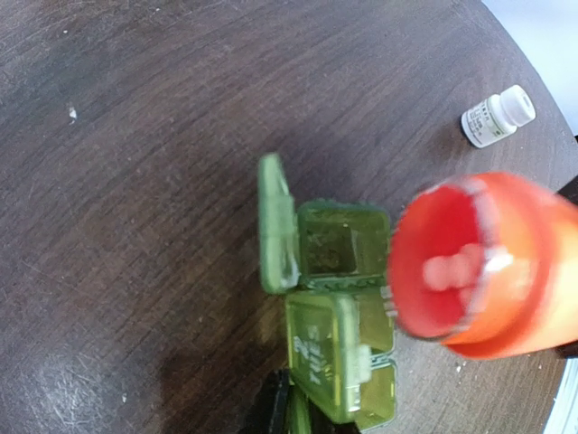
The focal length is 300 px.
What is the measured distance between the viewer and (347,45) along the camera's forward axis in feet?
0.531

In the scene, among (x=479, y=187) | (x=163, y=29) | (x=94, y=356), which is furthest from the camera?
(x=163, y=29)

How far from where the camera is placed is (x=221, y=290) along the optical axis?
108mm

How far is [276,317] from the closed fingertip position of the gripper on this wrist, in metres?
0.029

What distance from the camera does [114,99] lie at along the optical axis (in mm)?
105

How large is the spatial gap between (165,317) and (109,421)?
0.157 ft

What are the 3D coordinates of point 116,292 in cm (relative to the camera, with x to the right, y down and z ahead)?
(-6.4, 2.3, 9.4)

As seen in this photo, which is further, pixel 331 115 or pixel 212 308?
pixel 331 115

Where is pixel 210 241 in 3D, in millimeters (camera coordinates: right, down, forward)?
(-32, 6, 110)

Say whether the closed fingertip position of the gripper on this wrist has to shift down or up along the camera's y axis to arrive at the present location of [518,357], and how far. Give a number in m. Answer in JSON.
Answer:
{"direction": "down", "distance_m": 0.045}

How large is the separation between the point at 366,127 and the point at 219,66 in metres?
0.080

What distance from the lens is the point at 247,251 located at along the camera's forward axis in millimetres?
115

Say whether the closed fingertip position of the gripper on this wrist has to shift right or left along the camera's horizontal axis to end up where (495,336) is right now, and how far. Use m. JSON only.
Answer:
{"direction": "right", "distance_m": 0.048}

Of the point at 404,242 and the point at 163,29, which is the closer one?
the point at 404,242

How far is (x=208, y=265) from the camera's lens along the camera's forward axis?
0.356ft

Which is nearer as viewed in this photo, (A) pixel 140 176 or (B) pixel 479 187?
(B) pixel 479 187

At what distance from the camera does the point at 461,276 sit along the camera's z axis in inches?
2.27

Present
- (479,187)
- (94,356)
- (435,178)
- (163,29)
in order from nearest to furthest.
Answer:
(479,187)
(94,356)
(163,29)
(435,178)

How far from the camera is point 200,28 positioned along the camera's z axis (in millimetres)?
127

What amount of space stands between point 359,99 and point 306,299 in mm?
123

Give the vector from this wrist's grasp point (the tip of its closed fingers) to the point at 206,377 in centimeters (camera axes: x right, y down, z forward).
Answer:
(-3.4, 0.2, 0.6)

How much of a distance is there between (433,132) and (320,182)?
0.313 feet

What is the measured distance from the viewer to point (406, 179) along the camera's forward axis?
0.155m

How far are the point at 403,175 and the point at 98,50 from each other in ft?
0.547

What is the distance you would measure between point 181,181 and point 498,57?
36.7 centimetres

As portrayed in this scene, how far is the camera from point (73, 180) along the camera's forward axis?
94 millimetres

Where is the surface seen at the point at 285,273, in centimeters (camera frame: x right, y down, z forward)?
(-0.3, 1.3, 8.5)
